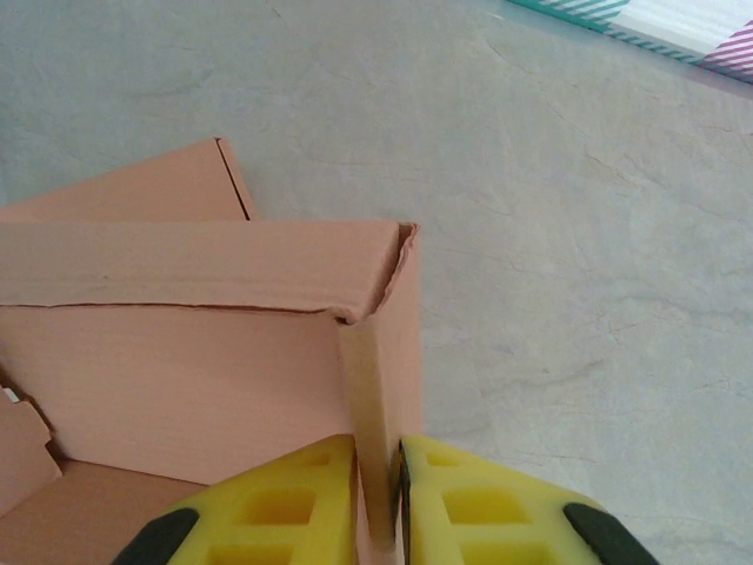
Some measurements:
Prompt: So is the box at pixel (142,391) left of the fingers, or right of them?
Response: left

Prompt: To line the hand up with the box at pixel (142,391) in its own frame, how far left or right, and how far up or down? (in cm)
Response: 7.4 left / 2.2 down

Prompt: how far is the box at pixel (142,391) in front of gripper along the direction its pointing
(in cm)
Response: 4.7

